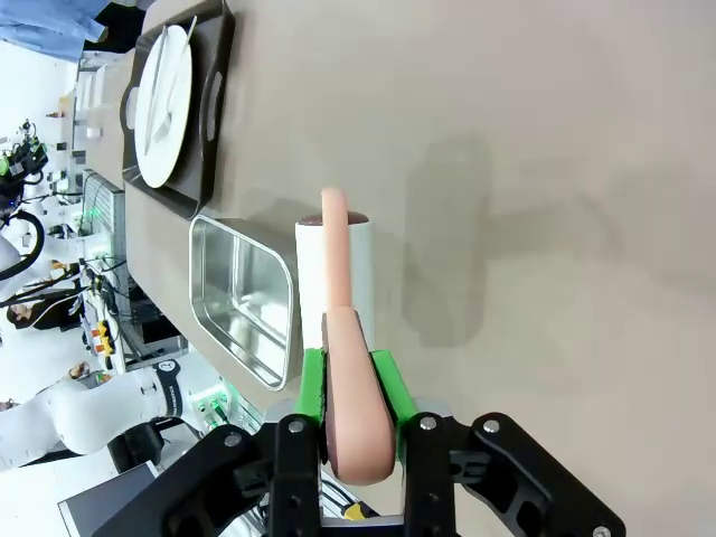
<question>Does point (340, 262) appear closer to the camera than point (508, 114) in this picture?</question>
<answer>yep</answer>
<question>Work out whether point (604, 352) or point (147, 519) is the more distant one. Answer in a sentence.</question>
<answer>That would be point (604, 352).</answer>
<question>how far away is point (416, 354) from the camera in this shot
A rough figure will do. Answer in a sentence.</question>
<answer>It's 30 centimetres away.</answer>
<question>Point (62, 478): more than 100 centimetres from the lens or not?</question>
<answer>yep</answer>
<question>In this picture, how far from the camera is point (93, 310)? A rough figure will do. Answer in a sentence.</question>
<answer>That's 216 centimetres.</answer>
